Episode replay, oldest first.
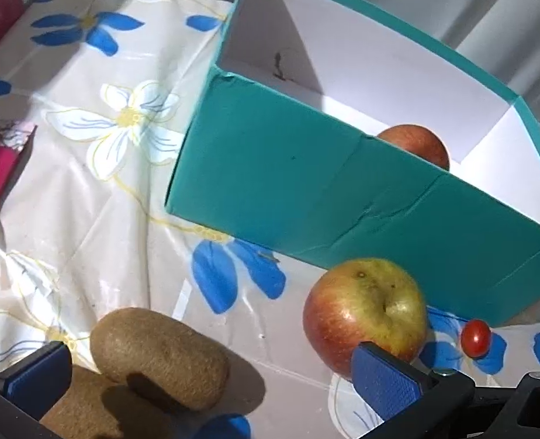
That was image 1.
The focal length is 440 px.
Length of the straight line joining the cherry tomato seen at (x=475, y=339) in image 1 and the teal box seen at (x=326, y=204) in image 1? Approx. 161 mm
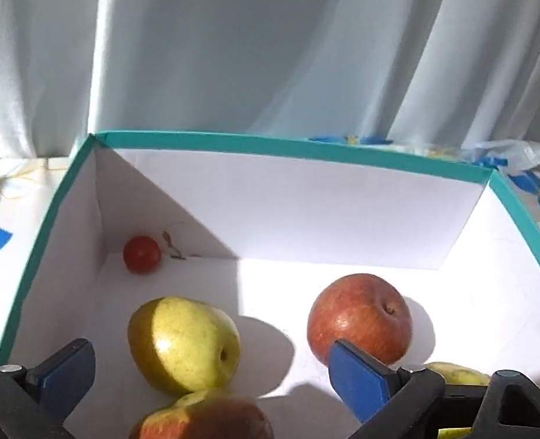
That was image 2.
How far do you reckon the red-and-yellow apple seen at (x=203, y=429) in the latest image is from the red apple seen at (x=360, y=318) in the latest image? Approx. 116 mm
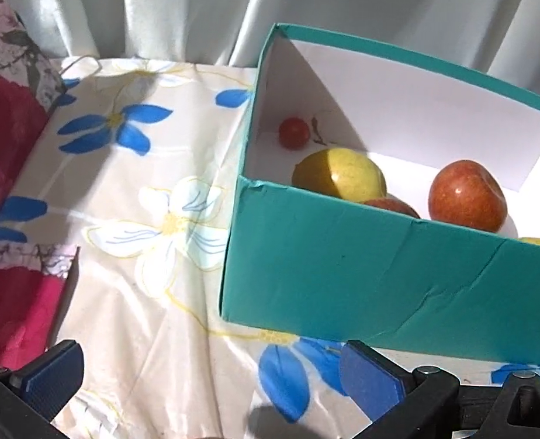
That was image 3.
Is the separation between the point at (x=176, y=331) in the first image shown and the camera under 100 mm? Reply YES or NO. NO
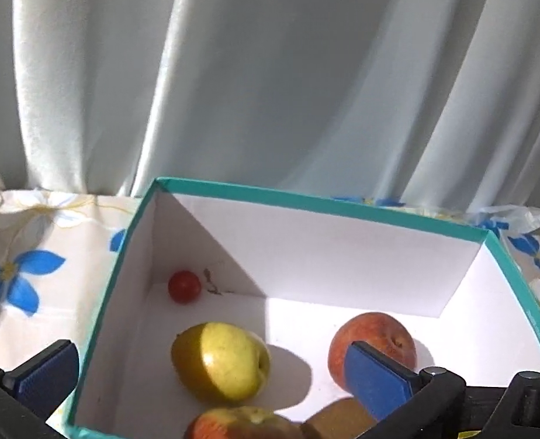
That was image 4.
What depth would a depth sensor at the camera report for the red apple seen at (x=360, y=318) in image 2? Approx. 246 mm
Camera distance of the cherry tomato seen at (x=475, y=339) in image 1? Approx. 290 mm
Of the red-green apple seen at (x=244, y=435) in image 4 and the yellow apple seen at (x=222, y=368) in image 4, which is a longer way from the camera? The yellow apple
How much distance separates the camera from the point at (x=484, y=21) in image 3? Approx. 477 mm
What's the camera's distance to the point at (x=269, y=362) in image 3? Approx. 243 mm
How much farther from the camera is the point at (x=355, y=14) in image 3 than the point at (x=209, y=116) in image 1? 261 mm
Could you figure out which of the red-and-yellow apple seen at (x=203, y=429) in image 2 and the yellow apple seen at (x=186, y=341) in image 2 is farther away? The yellow apple
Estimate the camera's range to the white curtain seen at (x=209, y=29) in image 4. Approx. 373 mm
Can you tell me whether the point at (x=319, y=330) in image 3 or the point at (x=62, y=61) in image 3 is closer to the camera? The point at (x=319, y=330) in image 3
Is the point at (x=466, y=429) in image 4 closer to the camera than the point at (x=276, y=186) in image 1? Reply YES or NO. YES
